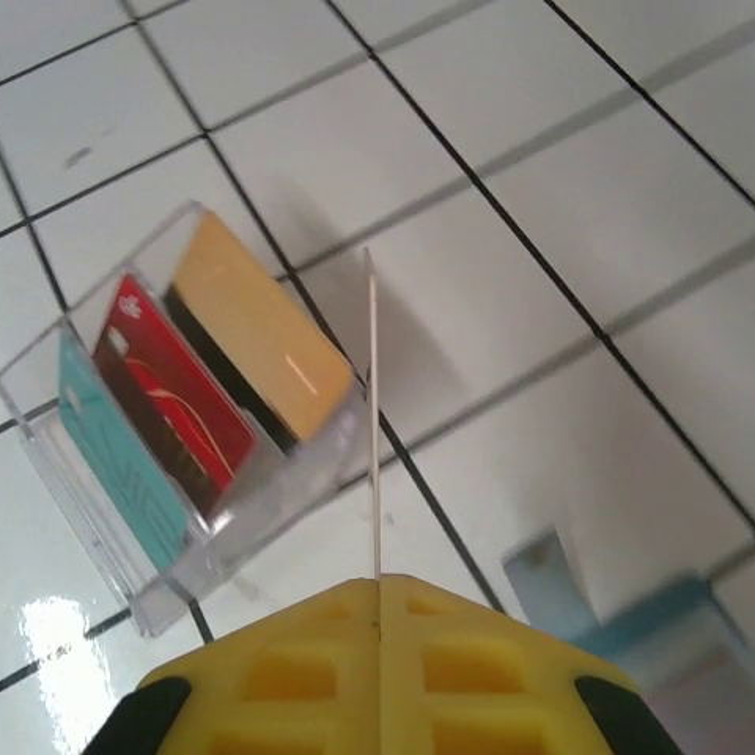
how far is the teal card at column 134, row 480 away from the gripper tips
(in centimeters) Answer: Looks like 15.5 centimeters.
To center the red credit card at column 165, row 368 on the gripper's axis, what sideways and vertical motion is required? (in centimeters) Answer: Shift 7.4 centimeters left and 2.1 centimeters down.
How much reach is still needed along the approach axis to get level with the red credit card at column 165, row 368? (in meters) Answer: About 0.132 meters, forward only.
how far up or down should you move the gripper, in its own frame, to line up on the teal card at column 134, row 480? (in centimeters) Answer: It's 5.8 centimeters down.
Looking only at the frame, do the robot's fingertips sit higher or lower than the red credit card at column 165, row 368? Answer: The robot's fingertips are lower in the frame.
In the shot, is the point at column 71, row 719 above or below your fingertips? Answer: The point at column 71, row 719 appears below the fingertips in the shot.
